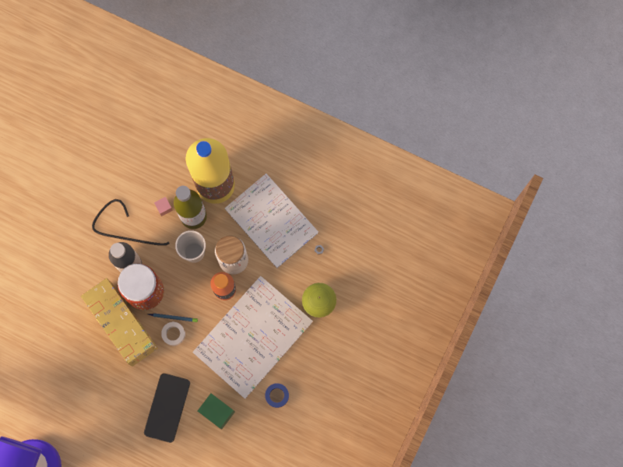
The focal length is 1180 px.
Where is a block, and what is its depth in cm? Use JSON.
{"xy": [216, 411], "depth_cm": 253.4}
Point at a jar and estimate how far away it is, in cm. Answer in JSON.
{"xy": [231, 254], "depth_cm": 252.8}
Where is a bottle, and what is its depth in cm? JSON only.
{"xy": [189, 208], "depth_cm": 251.7}
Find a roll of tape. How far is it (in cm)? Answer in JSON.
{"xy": [271, 389], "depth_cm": 258.6}
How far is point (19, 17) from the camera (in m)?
2.778
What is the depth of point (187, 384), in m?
2.599
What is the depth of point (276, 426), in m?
2.590
